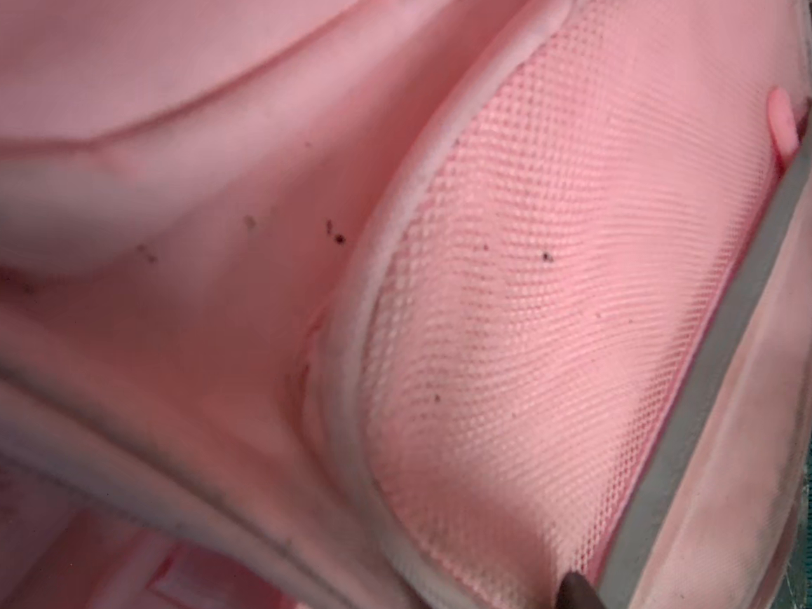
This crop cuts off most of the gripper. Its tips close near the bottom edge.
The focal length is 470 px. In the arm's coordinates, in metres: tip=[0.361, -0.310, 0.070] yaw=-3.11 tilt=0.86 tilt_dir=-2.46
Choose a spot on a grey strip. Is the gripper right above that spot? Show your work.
Grey strip: at (733, 331)
Spot straight below the gripper: (454, 603)
Gap right in the picture ≈ 0.084 m
Gap up in the picture ≈ 0.050 m
Picture right, in the arm's axes = (cos(yaw), sin(yaw)) = (cos(-3.11), sin(-3.11)) = (-1.000, -0.032)
Picture up, in the arm's axes = (-sin(yaw), cos(yaw)) = (0.032, -1.000)
Move = gap right × picture right + gap up × picture up = 0.084 × (-1.000, -0.032) + 0.050 × (0.032, -1.000) = (-0.082, -0.053) m
Target = tip + move = (0.361, -0.310) + (-0.082, -0.053) = (0.279, -0.363) m
Distance to move = √((-0.082)² + (-0.053)²) = 0.098 m
Lined up (within 0.02 m)? 0.098 ≥ 0.02, so no
